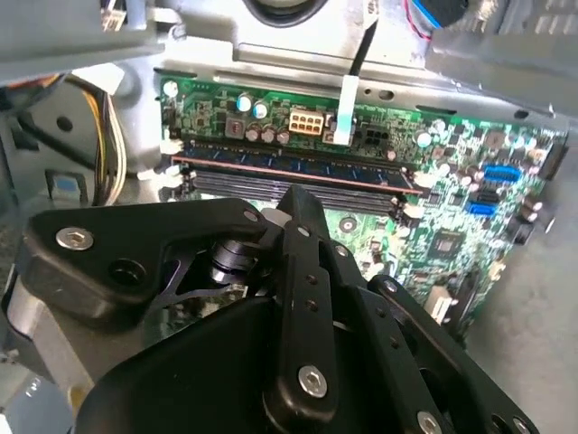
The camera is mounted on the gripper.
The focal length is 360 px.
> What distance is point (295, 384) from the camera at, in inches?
2.4 in
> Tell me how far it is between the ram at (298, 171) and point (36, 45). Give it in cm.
12.1 cm
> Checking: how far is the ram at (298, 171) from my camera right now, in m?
0.190 m
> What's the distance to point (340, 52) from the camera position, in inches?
8.1 in
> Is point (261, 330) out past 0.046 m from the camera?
yes
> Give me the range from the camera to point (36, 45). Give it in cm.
10.1 cm
